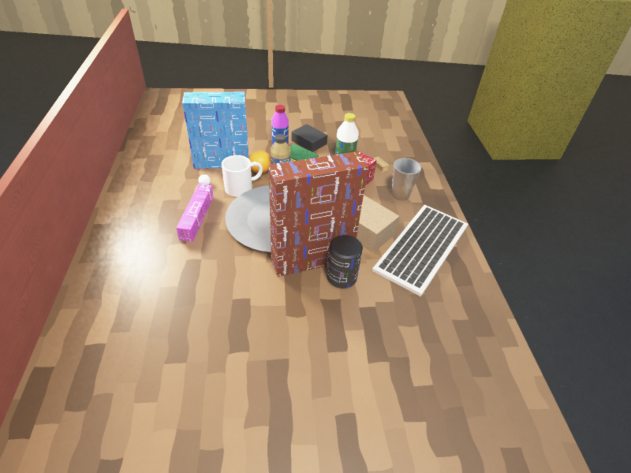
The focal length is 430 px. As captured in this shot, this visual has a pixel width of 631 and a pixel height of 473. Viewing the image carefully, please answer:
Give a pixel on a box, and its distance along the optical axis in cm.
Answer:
(215, 127), 123.3 cm

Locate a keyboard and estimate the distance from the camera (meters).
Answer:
(420, 250), 1.096 meters

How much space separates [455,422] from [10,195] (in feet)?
3.020

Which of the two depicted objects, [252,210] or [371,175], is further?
[371,175]

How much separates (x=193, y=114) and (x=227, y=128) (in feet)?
0.323

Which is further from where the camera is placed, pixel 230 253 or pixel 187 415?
pixel 230 253

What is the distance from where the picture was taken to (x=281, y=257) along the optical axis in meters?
0.987

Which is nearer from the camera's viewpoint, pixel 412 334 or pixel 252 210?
pixel 412 334

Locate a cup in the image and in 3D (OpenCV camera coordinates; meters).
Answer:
(404, 180), at (0.246, -0.156, 1.200)

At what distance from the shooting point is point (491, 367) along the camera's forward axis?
2.912 feet

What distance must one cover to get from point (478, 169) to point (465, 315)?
79.05 inches

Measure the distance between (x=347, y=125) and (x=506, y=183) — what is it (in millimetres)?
1773

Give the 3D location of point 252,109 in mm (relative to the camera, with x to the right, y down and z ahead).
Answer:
(-234, -466, 1596)

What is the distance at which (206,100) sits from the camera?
3.896ft

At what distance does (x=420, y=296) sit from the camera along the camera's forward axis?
3.305ft

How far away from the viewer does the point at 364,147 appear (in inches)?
57.21

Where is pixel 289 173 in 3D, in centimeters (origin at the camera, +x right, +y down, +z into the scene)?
(-5.0, -12.5, 85.4)

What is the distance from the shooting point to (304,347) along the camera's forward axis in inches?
35.39

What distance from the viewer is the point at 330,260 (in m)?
0.972

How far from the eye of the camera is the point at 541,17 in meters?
2.300
